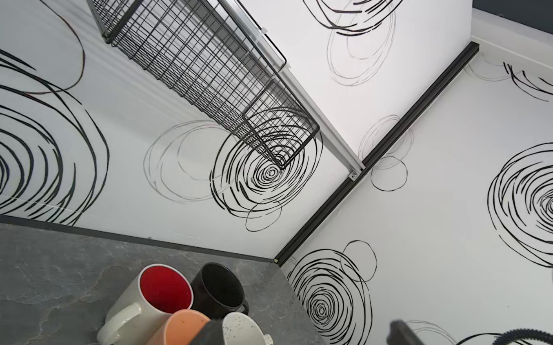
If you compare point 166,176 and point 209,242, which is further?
point 209,242

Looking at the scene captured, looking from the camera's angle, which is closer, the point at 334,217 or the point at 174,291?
the point at 174,291

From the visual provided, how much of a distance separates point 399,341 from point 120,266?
0.517m

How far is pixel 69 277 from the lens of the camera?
1.366 feet

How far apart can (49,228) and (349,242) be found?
725 millimetres

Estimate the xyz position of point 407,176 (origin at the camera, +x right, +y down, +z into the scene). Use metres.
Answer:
(0.418, 0.012, 0.827)

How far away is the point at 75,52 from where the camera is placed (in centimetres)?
39.5

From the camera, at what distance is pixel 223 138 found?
588 millimetres

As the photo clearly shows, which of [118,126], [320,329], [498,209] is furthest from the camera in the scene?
[320,329]

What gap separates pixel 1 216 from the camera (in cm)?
44.0

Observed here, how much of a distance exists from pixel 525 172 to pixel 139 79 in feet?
2.941

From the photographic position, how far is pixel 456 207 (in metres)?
0.720

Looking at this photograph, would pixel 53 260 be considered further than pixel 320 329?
No

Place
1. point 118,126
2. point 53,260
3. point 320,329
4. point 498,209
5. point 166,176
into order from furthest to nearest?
1. point 320,329
2. point 498,209
3. point 166,176
4. point 118,126
5. point 53,260

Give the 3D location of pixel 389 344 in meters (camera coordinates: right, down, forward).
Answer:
(0.039, 0.055, 0.088)

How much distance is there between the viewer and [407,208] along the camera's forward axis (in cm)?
79.6

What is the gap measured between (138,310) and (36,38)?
1.101ft

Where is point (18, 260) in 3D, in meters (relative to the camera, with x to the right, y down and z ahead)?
(-0.329, 0.106, 0.391)

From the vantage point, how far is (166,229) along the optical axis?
638 mm

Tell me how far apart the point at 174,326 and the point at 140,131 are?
0.299 metres

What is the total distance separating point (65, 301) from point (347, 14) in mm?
634

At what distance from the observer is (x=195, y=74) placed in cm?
45.2

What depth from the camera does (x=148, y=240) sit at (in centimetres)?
61.1
